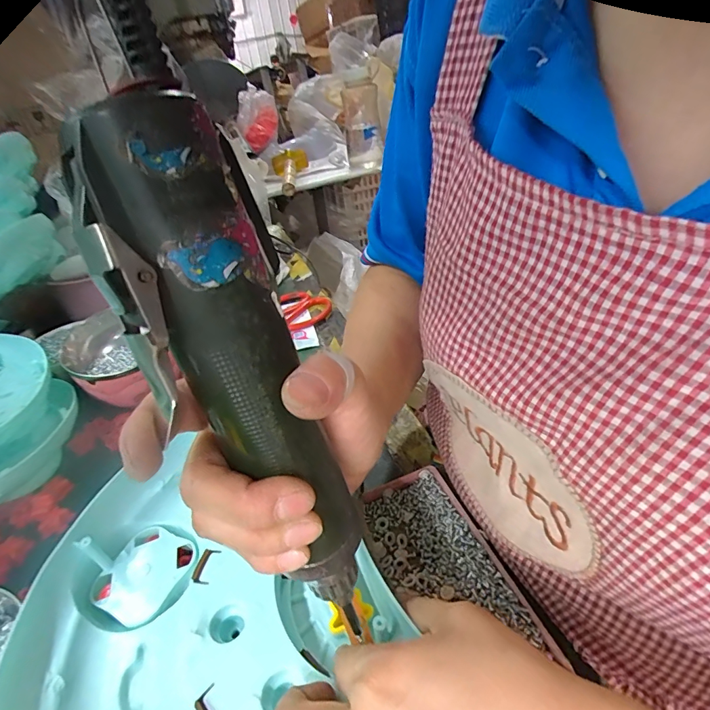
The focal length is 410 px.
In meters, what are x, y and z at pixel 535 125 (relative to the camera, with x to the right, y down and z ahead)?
(0.073, -0.092, 0.166)

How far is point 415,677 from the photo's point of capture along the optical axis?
0.507ft

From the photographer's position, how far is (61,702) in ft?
0.70

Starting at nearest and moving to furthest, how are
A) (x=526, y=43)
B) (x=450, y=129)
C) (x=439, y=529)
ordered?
(x=526, y=43) → (x=450, y=129) → (x=439, y=529)

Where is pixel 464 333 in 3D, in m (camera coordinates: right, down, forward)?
(0.052, -0.010, 0.198)

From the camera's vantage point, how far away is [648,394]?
13.2 centimetres

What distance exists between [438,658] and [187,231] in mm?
177

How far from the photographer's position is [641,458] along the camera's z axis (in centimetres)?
13.6

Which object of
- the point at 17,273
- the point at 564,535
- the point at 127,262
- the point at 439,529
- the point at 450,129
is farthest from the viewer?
the point at 17,273

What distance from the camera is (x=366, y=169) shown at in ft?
3.29

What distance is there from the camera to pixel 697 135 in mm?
132

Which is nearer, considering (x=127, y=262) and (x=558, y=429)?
(x=127, y=262)

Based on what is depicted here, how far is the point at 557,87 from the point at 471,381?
0.12 metres

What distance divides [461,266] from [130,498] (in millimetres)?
281

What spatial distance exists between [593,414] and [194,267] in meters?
0.14

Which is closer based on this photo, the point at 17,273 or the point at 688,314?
the point at 688,314

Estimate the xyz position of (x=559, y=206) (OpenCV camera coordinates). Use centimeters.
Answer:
(7.2, -5.2, 14.4)

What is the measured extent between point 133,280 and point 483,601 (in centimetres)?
27.1

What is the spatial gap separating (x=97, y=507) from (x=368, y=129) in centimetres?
100.0

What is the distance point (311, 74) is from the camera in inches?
67.19

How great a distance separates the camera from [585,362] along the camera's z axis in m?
0.15

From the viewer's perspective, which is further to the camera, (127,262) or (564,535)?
(564,535)

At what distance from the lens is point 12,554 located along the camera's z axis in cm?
33.6
